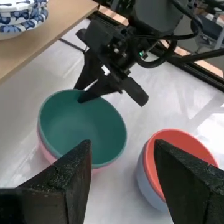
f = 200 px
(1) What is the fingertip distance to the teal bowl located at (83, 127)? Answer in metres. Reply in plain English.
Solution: The distance from the fingertips to the teal bowl located at (83, 127) is 0.266 metres.
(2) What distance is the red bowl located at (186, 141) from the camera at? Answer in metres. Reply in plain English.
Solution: The red bowl located at (186, 141) sits 0.391 metres from the camera.
